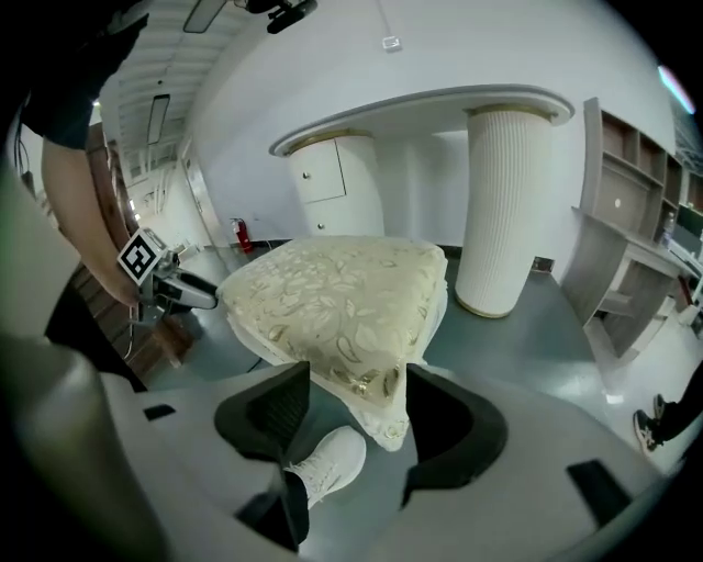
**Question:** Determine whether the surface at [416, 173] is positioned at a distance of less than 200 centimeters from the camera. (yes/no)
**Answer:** Yes.

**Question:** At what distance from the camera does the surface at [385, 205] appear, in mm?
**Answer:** ~974 millimeters.

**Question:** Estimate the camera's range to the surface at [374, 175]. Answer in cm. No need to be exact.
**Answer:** ~64 centimeters.

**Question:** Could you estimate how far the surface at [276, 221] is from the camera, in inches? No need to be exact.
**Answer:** ~62 inches.

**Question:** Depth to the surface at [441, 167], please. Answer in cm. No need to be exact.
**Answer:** ~70 centimeters.

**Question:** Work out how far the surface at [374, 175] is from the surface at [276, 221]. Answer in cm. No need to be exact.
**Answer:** ~130 centimeters.

